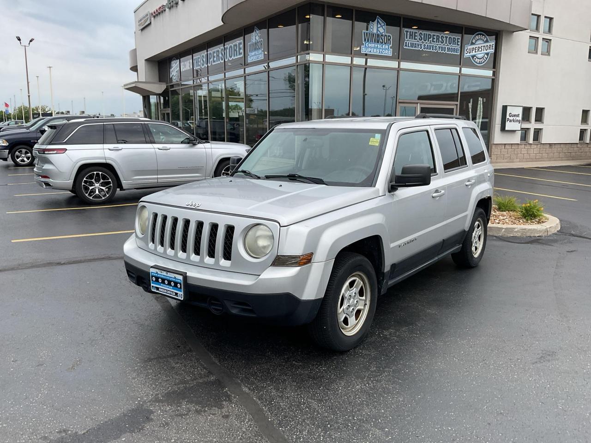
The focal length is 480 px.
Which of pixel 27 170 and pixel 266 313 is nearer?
pixel 266 313

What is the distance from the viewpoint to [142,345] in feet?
13.1

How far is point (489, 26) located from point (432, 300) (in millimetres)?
15873

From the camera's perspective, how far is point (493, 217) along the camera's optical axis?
8562 millimetres

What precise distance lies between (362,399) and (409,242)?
1.72 metres

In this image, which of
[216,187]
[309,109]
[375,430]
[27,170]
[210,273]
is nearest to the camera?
[375,430]

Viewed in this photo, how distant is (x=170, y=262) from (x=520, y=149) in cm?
1983

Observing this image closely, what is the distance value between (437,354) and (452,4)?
536 inches

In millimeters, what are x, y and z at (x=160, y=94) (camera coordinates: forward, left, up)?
(27281, 7694, 7272)

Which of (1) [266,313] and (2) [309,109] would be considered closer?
(1) [266,313]

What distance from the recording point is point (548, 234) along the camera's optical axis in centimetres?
796

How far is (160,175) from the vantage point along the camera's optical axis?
10945 millimetres

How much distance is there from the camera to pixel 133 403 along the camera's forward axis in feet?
10.4

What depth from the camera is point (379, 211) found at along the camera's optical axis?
4.03 meters

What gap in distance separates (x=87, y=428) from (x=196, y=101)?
2141cm

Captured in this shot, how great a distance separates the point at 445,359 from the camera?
3801 millimetres

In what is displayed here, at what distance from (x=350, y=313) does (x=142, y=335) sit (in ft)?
6.00

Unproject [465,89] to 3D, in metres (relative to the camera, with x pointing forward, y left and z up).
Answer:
(18.17, -6.46, 5.02)

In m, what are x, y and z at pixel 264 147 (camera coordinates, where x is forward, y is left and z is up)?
(5.25, 0.34, 0.81)

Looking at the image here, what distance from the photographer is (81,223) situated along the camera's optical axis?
28.3ft

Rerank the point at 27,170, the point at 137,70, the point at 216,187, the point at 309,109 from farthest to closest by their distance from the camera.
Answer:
the point at 137,70, the point at 27,170, the point at 309,109, the point at 216,187

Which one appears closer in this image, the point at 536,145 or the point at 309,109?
the point at 309,109

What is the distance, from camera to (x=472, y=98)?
18500 mm
